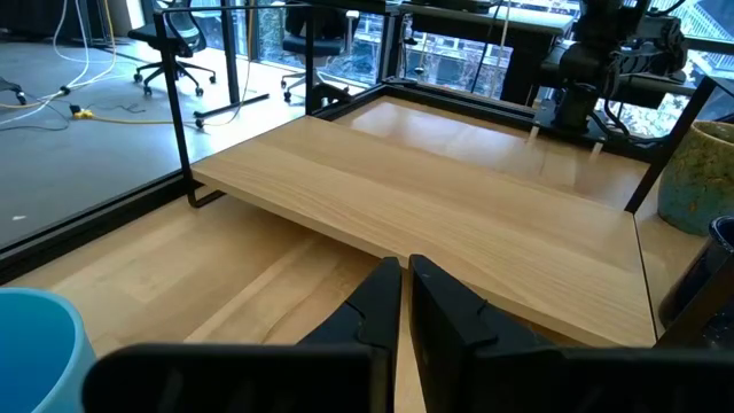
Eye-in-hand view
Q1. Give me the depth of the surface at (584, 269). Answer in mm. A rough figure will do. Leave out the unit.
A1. 296

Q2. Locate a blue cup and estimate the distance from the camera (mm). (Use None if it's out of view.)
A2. (33, 343), 176 millimeters

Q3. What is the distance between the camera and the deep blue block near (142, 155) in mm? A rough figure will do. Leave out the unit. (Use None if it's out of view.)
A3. None

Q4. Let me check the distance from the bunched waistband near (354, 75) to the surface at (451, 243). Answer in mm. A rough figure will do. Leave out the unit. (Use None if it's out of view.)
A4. None

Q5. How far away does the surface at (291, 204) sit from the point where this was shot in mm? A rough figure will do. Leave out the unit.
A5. 333

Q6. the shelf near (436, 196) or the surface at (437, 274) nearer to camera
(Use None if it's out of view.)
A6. surface at (437, 274)

